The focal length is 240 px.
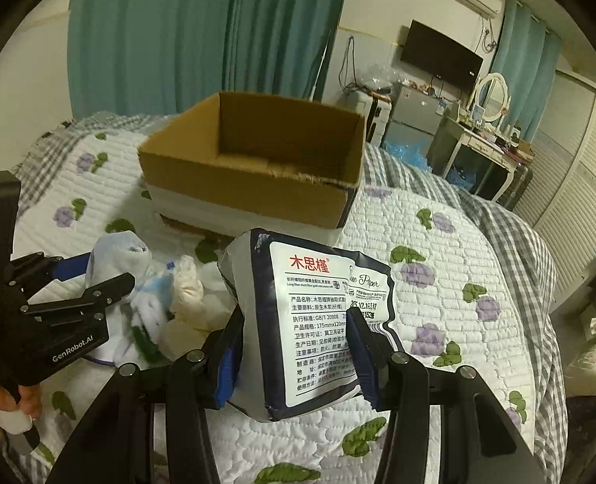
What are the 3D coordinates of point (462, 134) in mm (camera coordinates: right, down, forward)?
(1286, -858, 1407)

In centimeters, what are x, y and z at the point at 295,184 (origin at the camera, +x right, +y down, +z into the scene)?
(-0.2, -4.4, 18.0)

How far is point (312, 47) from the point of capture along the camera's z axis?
1.520m

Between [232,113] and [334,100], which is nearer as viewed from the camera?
[232,113]

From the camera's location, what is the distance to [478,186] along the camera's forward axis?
1928mm

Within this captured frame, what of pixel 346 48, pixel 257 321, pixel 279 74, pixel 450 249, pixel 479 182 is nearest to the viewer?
pixel 257 321

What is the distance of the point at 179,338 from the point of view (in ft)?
0.522

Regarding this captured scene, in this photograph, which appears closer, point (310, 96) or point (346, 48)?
point (346, 48)

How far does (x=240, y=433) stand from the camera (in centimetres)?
14.3

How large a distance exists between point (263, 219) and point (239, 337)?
0.465ft

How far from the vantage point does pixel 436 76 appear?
1399 mm

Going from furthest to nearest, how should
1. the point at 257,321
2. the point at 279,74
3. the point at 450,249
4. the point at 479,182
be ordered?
the point at 479,182 > the point at 279,74 > the point at 450,249 > the point at 257,321

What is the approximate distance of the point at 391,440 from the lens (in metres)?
0.040

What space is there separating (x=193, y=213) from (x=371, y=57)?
205.7cm

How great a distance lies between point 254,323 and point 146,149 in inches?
8.54

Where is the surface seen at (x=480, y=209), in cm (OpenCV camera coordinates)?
(35.6, -6.7, 36.4)

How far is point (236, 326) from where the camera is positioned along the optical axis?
88 millimetres

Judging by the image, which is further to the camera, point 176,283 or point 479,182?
point 479,182

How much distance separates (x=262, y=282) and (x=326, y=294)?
0.030 meters

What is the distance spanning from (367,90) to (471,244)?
1.612m

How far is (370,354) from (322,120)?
31.1 centimetres

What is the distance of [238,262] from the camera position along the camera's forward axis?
0.324ft

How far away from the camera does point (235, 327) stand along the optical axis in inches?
3.43
